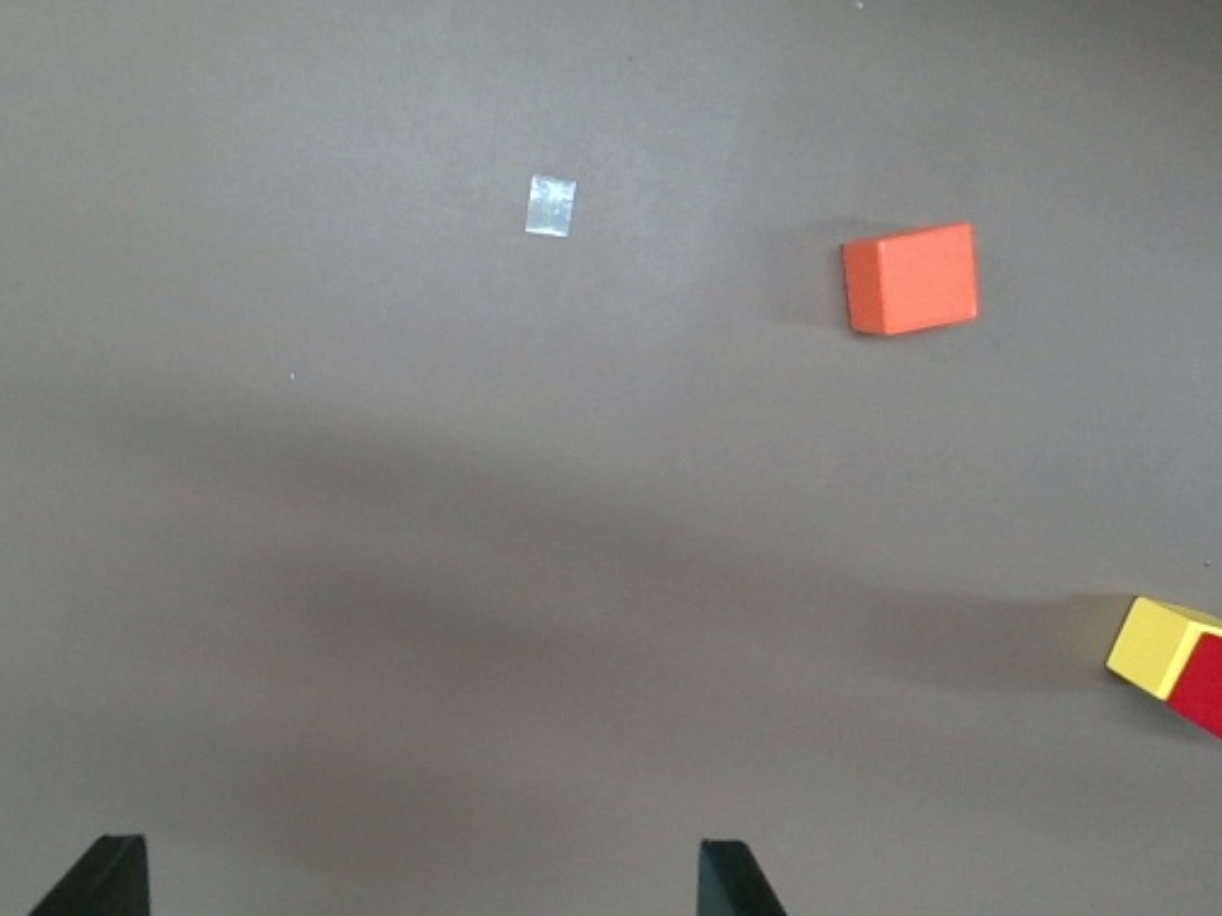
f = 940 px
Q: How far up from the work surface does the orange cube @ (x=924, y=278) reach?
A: Approx. 50 millimetres.
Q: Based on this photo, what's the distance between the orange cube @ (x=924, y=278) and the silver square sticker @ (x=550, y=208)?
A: Approx. 199 millimetres.
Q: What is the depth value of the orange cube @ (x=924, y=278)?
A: Approx. 478 millimetres.
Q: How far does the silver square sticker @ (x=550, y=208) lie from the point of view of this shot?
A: Approx. 516 millimetres.
